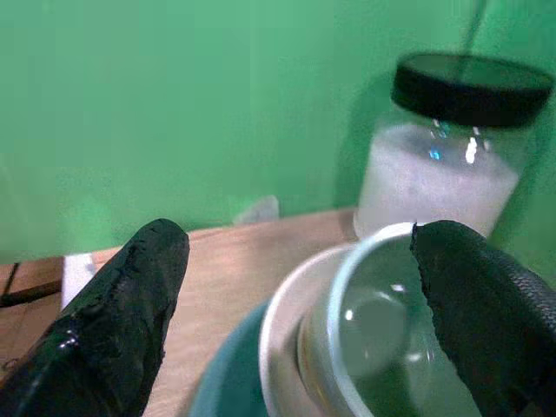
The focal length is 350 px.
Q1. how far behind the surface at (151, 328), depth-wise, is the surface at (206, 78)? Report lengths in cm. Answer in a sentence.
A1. It's 17.4 centimetres deeper.

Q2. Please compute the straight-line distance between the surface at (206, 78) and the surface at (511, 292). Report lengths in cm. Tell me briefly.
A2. Close to 23.3 centimetres.

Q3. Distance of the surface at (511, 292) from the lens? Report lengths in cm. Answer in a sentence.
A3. The depth is 6.5 centimetres.

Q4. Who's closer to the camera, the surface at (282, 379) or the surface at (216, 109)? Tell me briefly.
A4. the surface at (282, 379)

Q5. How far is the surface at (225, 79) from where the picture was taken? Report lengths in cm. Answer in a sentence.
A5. It's 25.3 centimetres away.

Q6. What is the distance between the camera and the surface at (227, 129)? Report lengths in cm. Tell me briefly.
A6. Estimated at 27.2 centimetres.

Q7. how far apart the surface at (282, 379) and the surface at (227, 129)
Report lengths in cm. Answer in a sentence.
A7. It comes to 18.3 centimetres.

